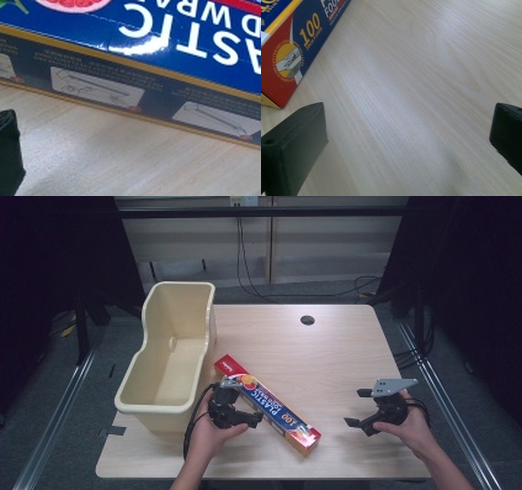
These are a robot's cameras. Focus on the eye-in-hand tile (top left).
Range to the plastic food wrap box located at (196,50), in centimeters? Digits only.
11.3
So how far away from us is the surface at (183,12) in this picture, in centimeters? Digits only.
11.8
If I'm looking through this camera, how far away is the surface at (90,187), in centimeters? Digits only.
13.7
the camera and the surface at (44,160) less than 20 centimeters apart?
Yes
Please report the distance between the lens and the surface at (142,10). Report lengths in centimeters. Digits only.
11.5
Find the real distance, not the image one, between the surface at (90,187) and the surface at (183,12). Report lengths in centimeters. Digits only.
8.2
